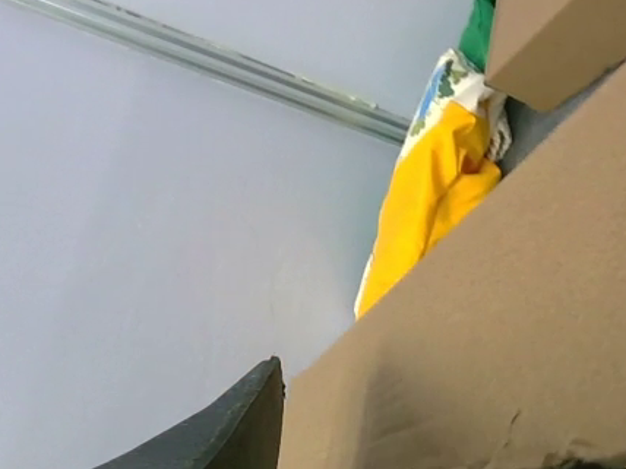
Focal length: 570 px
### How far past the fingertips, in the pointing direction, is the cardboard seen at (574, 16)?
30.1 centimeters forward.

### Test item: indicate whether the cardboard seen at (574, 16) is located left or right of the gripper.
Confirmed: right.

